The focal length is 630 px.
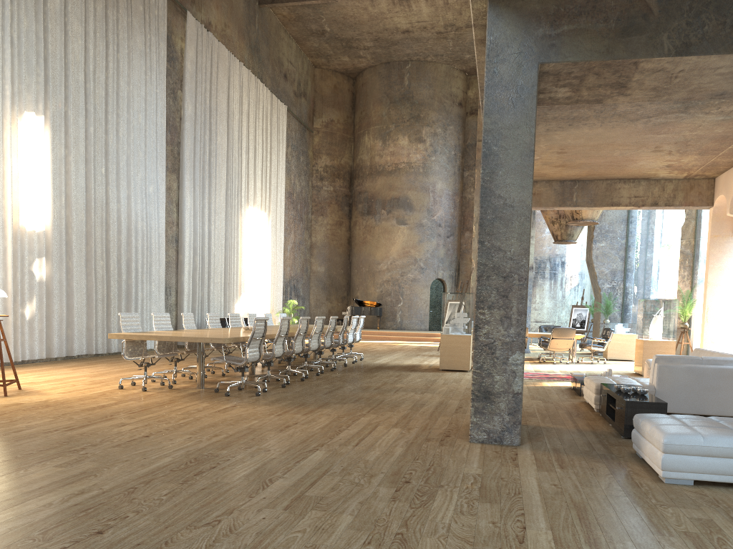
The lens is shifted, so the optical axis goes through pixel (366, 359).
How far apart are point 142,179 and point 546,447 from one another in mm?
12219

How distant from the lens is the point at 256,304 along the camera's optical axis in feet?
70.5

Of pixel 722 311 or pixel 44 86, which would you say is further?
pixel 722 311

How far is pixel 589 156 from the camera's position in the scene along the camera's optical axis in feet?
34.9

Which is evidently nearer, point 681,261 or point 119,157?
point 119,157

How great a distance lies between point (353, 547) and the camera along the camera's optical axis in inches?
120

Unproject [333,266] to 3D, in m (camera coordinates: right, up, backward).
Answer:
(-1.50, 4.20, -28.34)

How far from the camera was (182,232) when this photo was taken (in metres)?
16.5

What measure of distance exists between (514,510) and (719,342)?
412 inches

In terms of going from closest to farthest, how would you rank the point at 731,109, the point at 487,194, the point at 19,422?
the point at 487,194, the point at 19,422, the point at 731,109

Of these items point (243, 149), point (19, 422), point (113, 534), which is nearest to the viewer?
point (113, 534)

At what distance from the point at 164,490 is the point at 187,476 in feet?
1.08

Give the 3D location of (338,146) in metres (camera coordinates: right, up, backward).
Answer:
(-1.23, 9.51, -28.01)

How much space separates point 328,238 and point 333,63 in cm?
731

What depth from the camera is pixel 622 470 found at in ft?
15.6

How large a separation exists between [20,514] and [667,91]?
623 centimetres

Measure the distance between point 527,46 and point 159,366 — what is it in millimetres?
8691

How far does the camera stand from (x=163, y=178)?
15388mm

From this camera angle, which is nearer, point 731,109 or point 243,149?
point 731,109

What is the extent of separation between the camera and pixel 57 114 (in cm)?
1169

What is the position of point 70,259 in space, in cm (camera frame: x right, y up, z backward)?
(-572, 193, -1216)

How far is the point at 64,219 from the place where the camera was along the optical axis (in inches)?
470

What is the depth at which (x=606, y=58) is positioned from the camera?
5166mm
